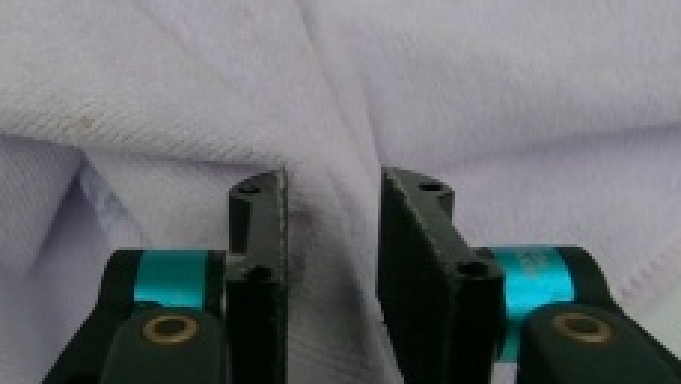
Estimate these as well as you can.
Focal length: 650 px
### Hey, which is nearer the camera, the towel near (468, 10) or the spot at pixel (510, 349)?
The spot at pixel (510, 349).

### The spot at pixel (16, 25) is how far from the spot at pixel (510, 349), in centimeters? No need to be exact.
About 11 cm.

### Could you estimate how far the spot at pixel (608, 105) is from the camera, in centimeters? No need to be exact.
About 16 cm.

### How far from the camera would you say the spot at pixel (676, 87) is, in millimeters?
About 162 mm.

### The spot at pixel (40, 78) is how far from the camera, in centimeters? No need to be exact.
About 12 cm.

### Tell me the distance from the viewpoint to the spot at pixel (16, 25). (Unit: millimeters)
About 122 mm.

